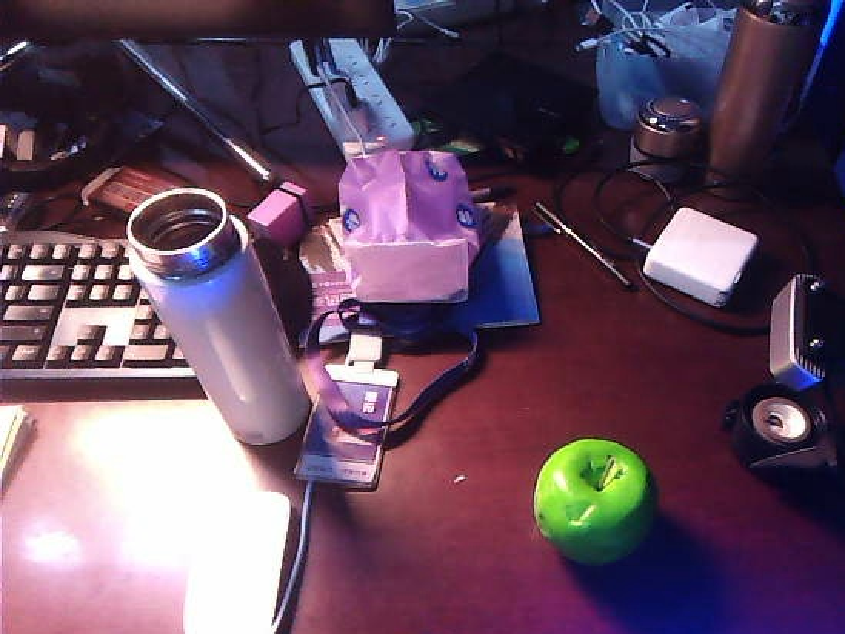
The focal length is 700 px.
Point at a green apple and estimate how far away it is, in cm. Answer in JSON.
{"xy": [596, 491], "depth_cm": 44.2}
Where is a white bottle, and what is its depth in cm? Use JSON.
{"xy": [193, 260], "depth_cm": 39.7}
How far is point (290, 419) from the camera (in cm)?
53.4
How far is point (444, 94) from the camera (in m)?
0.764
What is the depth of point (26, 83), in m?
0.730
